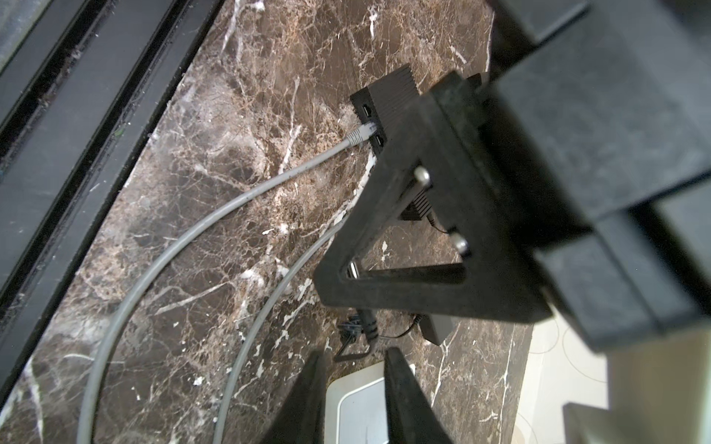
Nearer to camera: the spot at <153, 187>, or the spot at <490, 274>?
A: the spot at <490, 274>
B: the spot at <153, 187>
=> A
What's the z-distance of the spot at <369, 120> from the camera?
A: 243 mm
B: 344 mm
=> A
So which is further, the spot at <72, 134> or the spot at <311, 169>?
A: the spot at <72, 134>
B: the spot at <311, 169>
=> B
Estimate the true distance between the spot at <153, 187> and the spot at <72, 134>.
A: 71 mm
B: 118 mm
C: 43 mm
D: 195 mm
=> C
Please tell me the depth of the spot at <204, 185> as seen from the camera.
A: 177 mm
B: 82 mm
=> A
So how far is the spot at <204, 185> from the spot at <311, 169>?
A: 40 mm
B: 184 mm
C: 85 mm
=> C
